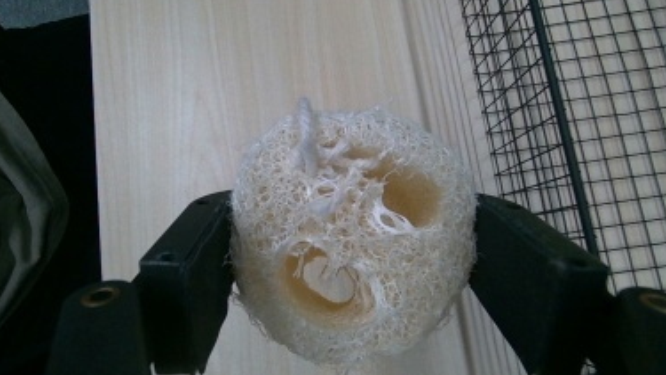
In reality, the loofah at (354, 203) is 5.0 centimetres wide.
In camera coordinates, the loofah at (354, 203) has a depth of 7.5 centimetres.
